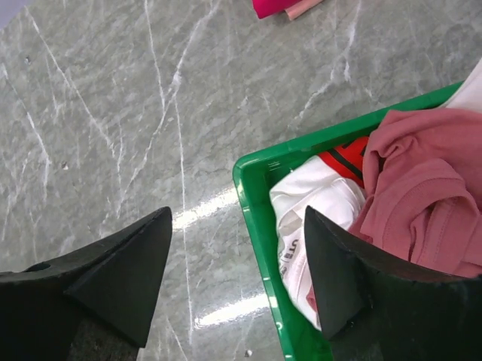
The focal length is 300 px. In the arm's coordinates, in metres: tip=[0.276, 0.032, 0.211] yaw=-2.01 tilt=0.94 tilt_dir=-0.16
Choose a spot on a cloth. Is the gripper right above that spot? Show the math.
Cloth: at (420, 213)
Where the gripper would land: (299, 200)
Offset right in the image ≈ 0.098 m
Offset up in the image ≈ -0.005 m
Image right, in the arm's axes = (cos(yaw), sin(yaw)) = (cos(-2.01), sin(-2.01)) = (-0.425, -0.905)
Image up, in the arm's axes = (-sin(yaw), cos(yaw)) = (0.905, -0.425)
Move = offset right × image right + offset up × image up = 0.098 × (-0.425, -0.905) + (-0.005) × (0.905, -0.425) = (-0.046, -0.087) m
Target = tip + move = (0.276, 0.032) + (-0.046, -0.087) = (0.230, -0.055) m
Length of the move = √((-0.046)² + (-0.087)²) = 0.098 m
Lined up (within 0.02 m)? 0.098 ≥ 0.02, so no
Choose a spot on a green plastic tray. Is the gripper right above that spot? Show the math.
Green plastic tray: at (258, 171)
Where the gripper would land: (299, 200)
Offset right in the image ≈ -0.045 m
Offset up in the image ≈ 0.030 m
Image right, in the arm's axes = (cos(yaw), sin(yaw)) = (cos(-2.01), sin(-2.01)) = (-0.425, -0.905)
Image up, in the arm's axes = (-sin(yaw), cos(yaw)) = (0.905, -0.425)
Move = offset right × image right + offset up × image up = -0.045 × (-0.425, -0.905) + 0.030 × (0.905, -0.425) = (0.046, 0.028) m
Target = tip + move = (0.276, 0.032) + (0.046, 0.028) = (0.322, 0.060) m
Length of the move = √(0.046² + 0.028²) = 0.054 m
Lined up (within 0.02 m)? 0.054 ≥ 0.02, so no
